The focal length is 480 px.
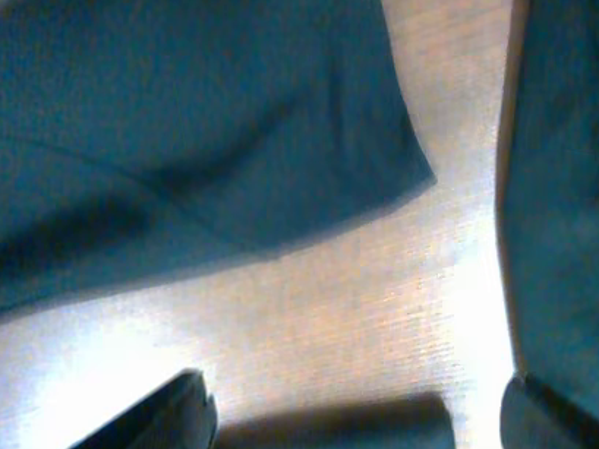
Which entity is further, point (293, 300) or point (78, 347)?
point (78, 347)

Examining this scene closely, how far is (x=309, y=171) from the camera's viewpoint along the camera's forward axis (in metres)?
0.205

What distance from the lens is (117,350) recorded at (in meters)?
0.253

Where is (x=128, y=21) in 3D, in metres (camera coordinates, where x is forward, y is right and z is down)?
(0.198, -0.068, -0.081)

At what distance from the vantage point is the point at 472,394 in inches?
8.96

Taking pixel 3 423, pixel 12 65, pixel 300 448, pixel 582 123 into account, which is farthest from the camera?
pixel 3 423

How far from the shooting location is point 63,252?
0.237 metres

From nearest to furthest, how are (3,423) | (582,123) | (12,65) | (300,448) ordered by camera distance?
(582,123) → (12,65) → (300,448) → (3,423)

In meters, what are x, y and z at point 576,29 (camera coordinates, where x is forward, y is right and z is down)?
(0.166, 0.104, -0.073)

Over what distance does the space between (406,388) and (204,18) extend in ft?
0.627

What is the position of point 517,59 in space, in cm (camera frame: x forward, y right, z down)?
(17.8, 8.6, -6.5)

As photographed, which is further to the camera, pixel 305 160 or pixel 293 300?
pixel 293 300

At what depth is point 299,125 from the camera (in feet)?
0.653

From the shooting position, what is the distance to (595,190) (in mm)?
181

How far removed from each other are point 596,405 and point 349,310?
12.3cm

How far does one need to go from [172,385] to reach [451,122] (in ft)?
0.495

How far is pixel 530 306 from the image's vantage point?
0.202 m

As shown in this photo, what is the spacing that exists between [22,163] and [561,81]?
0.232 meters

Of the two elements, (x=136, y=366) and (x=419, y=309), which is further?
(x=136, y=366)

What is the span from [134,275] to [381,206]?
0.400 feet

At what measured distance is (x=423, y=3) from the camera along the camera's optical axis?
0.583 ft

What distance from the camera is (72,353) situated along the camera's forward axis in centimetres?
25.8

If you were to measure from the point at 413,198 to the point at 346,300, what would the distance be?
5.8 centimetres
